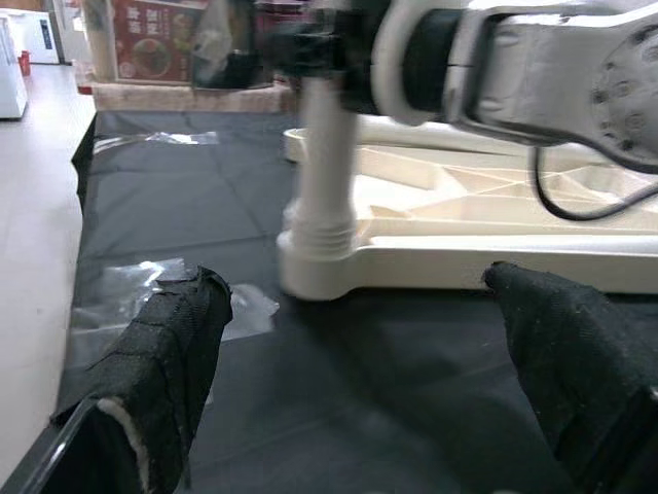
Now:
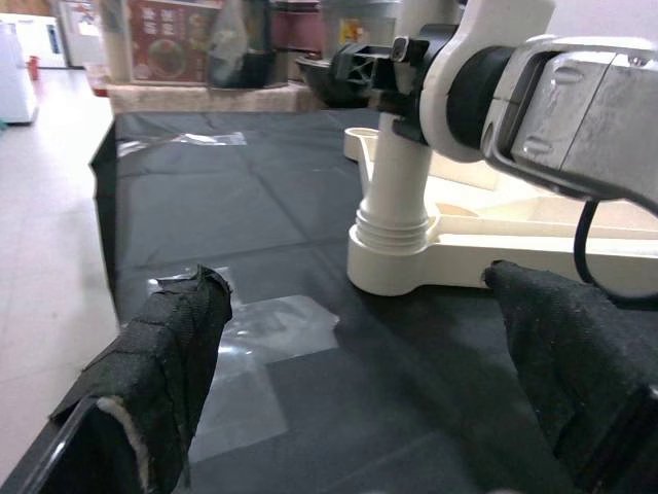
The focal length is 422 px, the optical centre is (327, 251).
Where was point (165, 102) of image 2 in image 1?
[149, 101]
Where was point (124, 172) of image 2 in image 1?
[96, 169]
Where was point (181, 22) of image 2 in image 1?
[166, 22]
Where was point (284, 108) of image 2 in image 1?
[268, 108]
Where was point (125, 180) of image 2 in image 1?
[97, 177]
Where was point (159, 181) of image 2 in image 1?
[129, 178]
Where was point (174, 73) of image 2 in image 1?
[158, 72]
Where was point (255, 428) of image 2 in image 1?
hidden
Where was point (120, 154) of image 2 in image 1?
[95, 151]
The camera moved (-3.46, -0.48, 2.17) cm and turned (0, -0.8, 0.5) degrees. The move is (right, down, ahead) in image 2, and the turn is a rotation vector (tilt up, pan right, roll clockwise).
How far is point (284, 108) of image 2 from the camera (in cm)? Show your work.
Match in image 1: (268, 108)
Lens distortion: small
With the camera's turn undone = (268, 108) rotated by (0, 0.8, -0.5) degrees = (273, 109)
Parallax in x = 273 − 284 = -11 px
Pixels from centre = 273 − 327 = -54 px
Depth = (focal length × move right − pixels from centre × move ahead) ÷ parallax = (422 × (-3.46) − (-54) × 2.17) ÷ (-11) = (-1460.12 − (-117.18)) ÷ (-11) = -1342.94 ÷ (-11) = 122.1 cm
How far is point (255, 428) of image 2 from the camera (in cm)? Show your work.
Match in image 1: hidden, so can't triangulate
Estimated depth ≈ 18.4 cm
